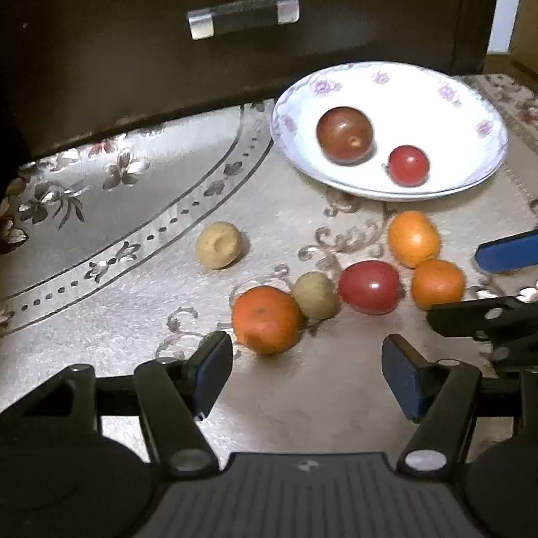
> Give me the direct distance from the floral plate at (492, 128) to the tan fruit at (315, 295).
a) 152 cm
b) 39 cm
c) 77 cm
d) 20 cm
d
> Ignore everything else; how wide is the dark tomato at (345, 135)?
4 cm.
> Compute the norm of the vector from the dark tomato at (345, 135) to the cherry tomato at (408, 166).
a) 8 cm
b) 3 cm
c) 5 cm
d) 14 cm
c
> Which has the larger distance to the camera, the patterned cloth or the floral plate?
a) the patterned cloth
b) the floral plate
b
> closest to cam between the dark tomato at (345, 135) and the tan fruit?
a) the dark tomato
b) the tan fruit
b
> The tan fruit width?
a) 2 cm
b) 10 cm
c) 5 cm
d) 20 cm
a
